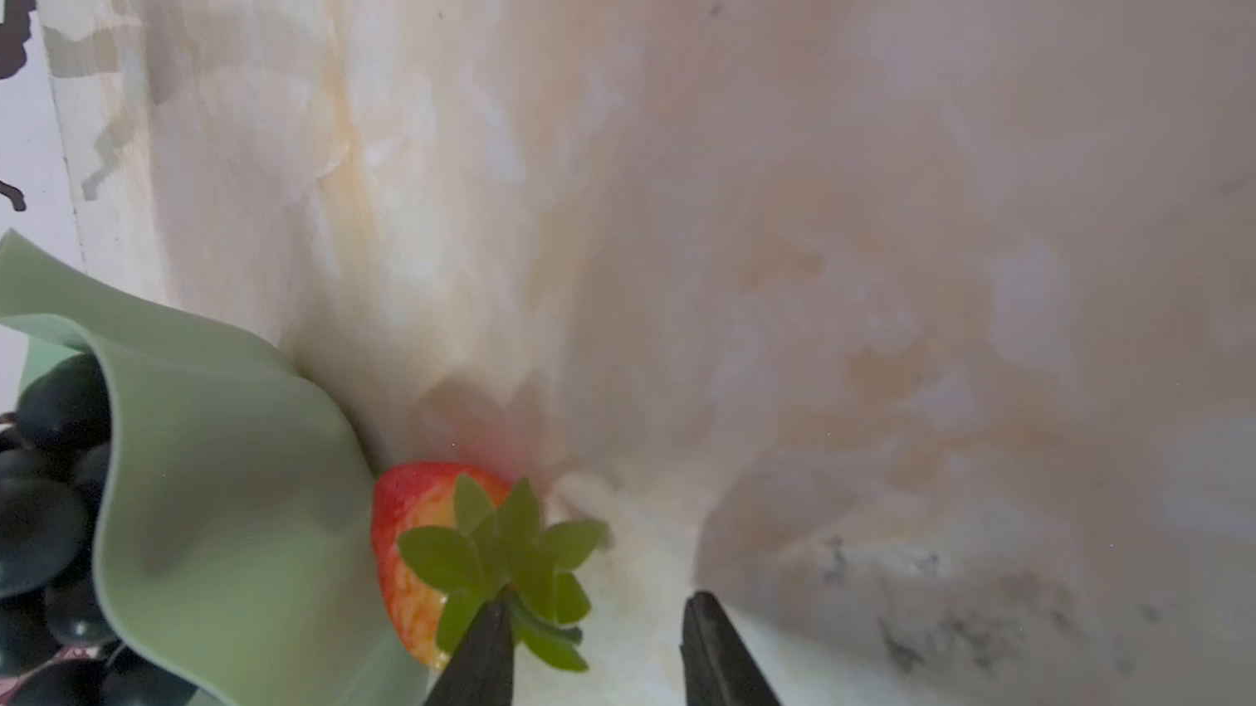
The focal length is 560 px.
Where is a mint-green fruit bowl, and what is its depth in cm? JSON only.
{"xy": [233, 562], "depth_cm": 11.6}
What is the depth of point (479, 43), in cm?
10.0
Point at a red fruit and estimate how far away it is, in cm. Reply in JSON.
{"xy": [416, 485], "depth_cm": 12.1}
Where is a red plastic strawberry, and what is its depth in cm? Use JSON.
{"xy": [461, 544], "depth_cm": 10.8}
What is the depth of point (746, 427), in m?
0.087
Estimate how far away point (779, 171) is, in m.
0.072
